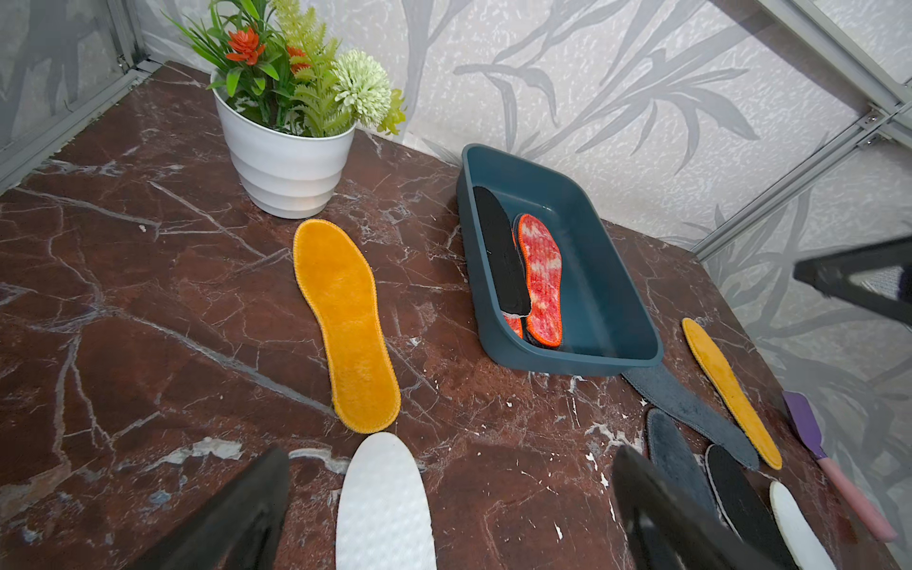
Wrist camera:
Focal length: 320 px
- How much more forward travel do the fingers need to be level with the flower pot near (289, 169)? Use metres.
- About 0.261m.
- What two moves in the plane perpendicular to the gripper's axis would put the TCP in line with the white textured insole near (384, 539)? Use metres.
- 0.052m left, 0.180m down.
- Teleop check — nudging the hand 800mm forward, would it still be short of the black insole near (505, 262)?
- Nope.
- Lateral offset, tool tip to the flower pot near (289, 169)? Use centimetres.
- 15.9cm left.
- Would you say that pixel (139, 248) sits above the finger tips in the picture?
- Yep.
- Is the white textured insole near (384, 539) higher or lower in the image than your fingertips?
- Lower.
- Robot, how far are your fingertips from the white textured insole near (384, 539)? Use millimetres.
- About 200mm.
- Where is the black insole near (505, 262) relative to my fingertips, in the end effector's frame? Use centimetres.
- 7.0cm right, 8.6cm down, 34.1cm forward.
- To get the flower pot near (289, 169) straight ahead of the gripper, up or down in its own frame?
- Up.
